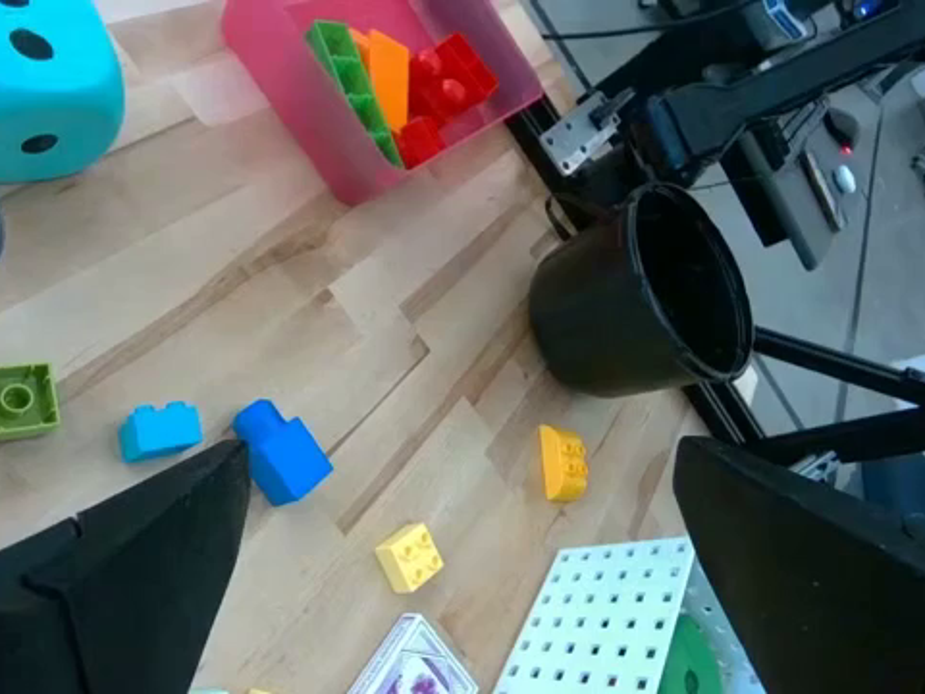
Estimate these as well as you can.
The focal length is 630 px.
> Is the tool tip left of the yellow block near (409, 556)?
no
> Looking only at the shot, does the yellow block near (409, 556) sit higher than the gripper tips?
no
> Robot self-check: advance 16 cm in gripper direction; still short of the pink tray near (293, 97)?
yes
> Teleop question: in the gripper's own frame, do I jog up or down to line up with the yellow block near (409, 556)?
down
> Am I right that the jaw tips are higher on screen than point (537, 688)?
yes
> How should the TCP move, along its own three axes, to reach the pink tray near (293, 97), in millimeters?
96 mm left, 75 mm up, 382 mm forward
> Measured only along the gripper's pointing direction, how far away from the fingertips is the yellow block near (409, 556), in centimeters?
23.1 cm
